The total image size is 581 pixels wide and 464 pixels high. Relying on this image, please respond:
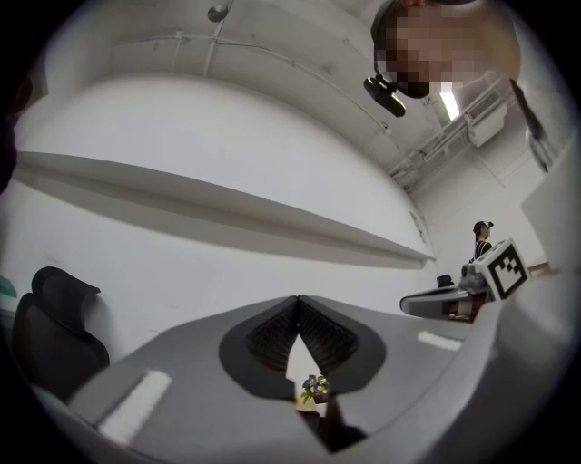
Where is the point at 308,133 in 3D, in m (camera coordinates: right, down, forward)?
(0.140, -0.848, 1.039)

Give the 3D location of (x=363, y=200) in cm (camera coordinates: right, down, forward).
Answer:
(52.6, -22.3, 92.9)

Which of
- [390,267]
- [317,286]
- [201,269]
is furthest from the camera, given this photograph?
[390,267]

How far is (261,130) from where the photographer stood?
72.3 centimetres

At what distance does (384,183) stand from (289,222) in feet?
5.50

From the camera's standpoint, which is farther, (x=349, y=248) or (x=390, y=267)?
(x=390, y=267)

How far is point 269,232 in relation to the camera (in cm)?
64.4

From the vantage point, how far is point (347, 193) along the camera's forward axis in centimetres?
84.2

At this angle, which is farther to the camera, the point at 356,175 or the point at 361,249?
the point at 356,175

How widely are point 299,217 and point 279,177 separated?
0.21m

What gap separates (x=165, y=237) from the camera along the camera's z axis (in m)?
0.41

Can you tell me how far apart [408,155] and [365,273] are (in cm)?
244.6

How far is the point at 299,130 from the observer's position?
97.8 centimetres

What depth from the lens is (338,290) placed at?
694 millimetres

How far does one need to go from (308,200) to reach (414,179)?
318.9 centimetres

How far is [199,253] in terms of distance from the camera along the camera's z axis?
456 millimetres

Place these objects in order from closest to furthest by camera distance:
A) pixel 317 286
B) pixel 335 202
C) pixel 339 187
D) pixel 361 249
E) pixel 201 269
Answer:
pixel 201 269 < pixel 317 286 < pixel 335 202 < pixel 339 187 < pixel 361 249

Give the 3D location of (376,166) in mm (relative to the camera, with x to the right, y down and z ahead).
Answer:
(1353, -1043, 1880)

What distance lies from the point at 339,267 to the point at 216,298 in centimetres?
65.3

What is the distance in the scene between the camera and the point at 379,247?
1029 mm

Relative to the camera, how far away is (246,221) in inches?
23.92

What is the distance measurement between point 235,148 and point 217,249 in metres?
0.46

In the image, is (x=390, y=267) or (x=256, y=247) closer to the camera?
(x=256, y=247)
